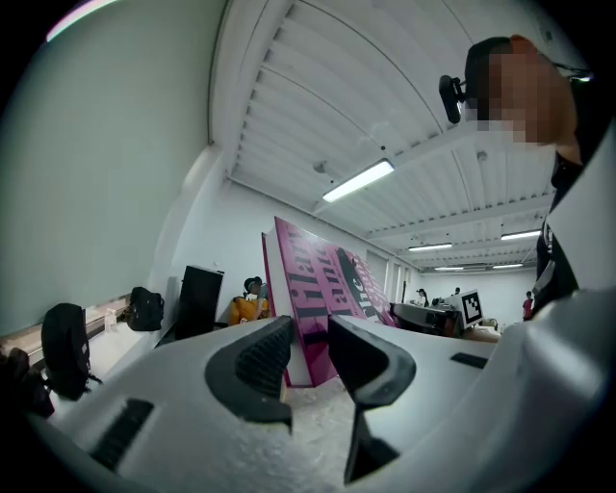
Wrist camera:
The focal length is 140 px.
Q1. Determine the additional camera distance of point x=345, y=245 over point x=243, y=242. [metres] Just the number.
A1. 1.00

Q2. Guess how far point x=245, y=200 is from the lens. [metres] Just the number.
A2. 2.55

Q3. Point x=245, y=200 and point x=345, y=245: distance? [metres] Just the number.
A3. 2.41

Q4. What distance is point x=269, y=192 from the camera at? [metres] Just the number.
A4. 2.68

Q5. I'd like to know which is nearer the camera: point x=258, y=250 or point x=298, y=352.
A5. point x=298, y=352

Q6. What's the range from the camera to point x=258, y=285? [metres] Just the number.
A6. 2.07

